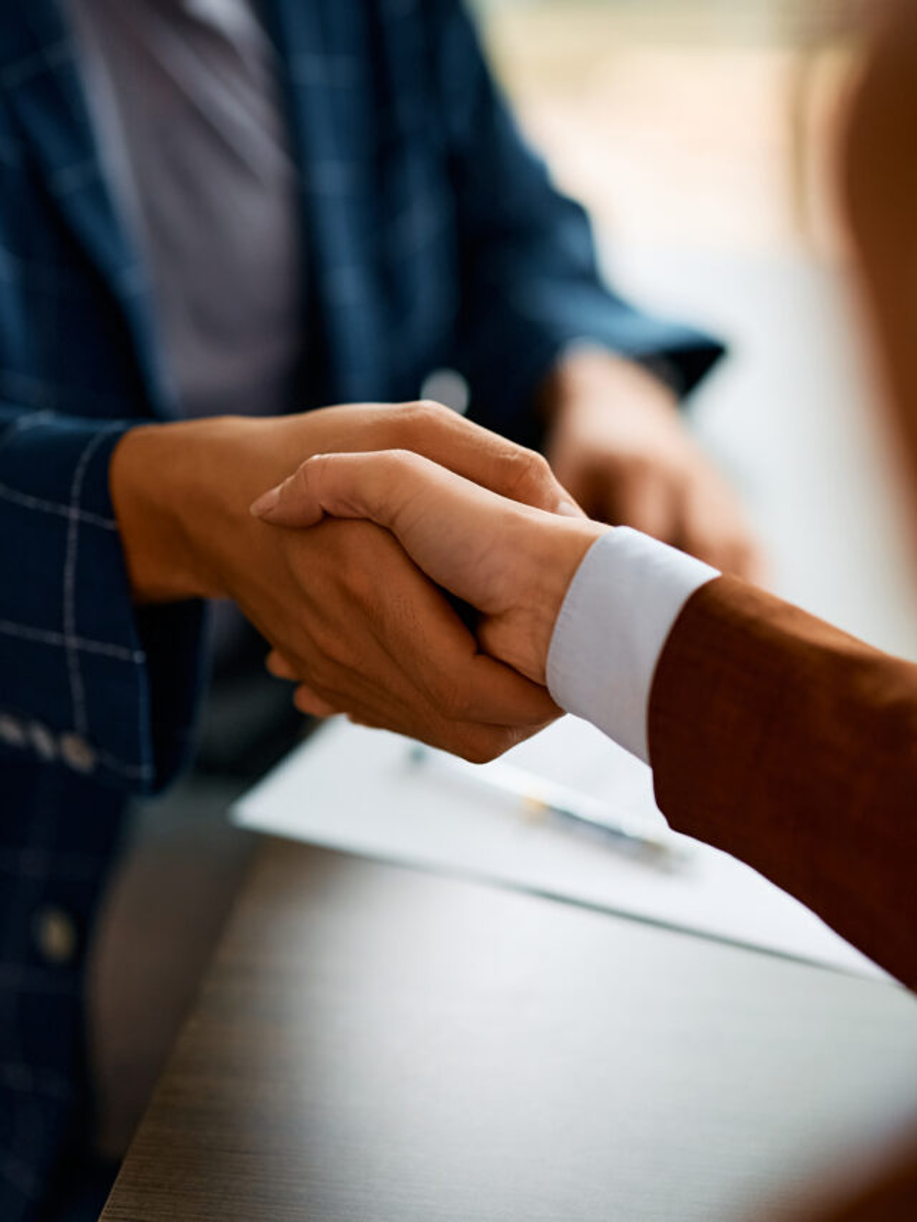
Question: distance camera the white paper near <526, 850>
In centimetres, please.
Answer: 68.5 centimetres

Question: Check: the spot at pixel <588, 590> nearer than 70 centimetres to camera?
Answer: yes

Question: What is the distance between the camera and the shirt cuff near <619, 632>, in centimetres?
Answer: 56.1 centimetres

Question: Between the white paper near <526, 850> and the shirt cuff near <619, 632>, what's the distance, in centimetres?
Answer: 15.7 centimetres

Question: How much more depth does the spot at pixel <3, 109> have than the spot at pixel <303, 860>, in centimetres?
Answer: 21.2 centimetres

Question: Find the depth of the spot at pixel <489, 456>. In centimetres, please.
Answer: 62.6 centimetres

